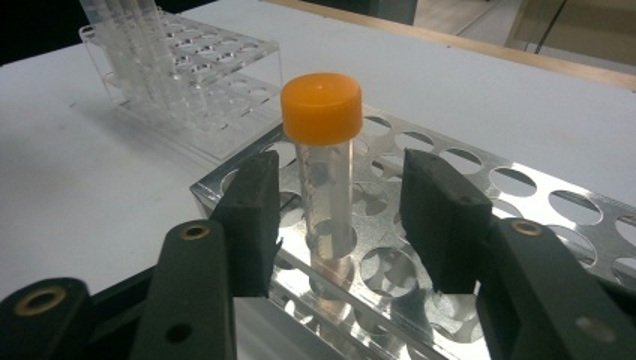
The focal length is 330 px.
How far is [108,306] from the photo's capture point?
6.5cm

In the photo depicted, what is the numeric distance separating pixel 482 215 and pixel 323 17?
1.667 feet

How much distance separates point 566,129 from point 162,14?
390 mm

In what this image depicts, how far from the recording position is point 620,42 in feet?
3.768

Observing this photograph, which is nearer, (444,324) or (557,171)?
(444,324)

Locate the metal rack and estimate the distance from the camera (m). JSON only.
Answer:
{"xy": [534, 203], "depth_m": 0.130}

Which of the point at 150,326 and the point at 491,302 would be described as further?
the point at 491,302

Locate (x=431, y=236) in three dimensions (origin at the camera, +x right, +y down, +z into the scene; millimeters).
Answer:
(31, 15, 87)

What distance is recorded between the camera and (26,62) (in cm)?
38.6

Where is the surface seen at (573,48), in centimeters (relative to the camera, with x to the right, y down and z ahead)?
(98.1, -50.5, 123.4)

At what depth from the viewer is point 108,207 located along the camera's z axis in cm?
22.5

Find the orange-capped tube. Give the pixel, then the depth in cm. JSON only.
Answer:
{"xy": [324, 173], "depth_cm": 8.7}

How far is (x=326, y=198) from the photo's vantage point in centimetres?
9.1

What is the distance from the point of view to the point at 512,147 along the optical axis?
0.900 ft

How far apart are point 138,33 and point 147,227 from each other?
142 millimetres

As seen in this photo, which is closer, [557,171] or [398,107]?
[557,171]

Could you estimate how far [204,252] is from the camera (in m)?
0.066

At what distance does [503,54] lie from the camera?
1.492ft

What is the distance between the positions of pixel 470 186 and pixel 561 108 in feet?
1.045
